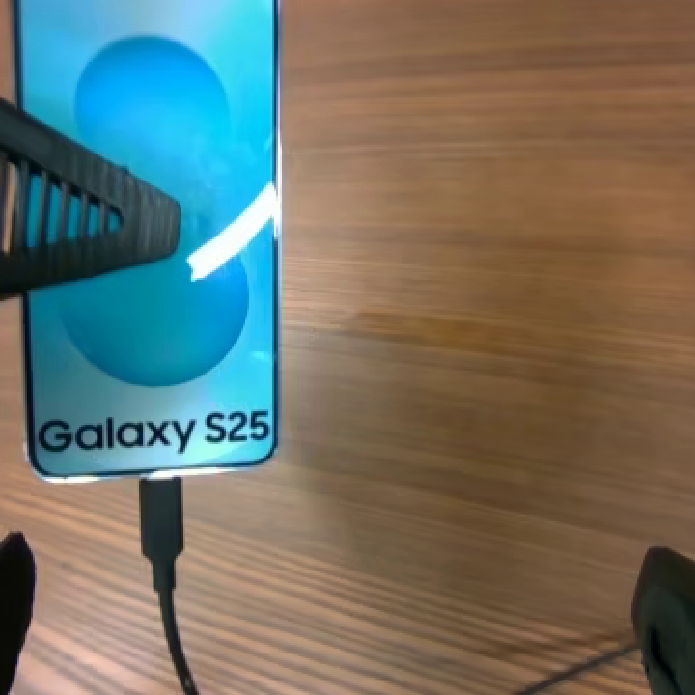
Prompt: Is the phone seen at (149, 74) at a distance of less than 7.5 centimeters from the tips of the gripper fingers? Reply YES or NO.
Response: NO.

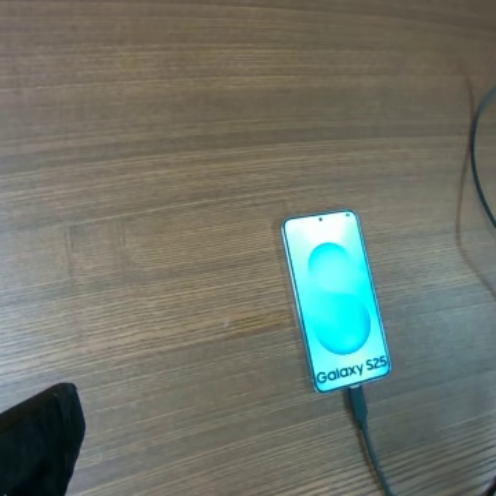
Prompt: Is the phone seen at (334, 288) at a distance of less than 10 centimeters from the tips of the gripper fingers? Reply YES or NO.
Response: NO.

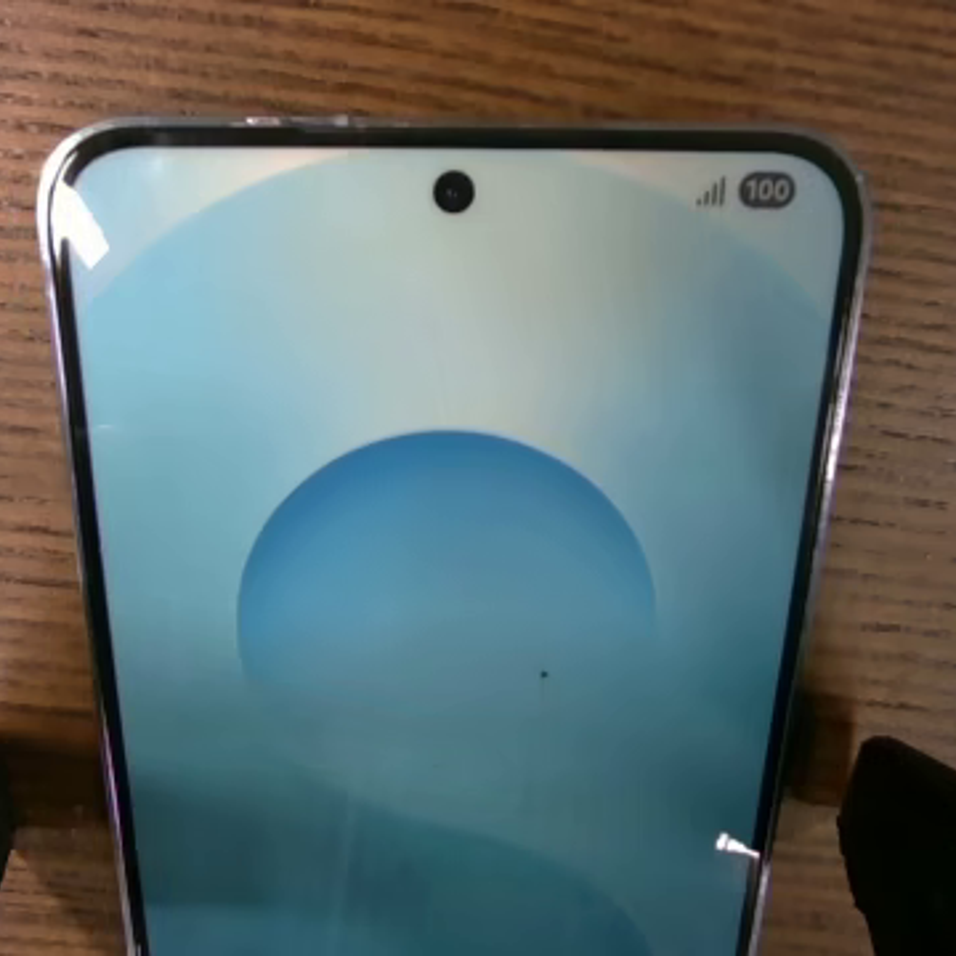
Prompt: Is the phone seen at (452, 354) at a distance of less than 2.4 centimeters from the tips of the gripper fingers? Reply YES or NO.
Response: NO.

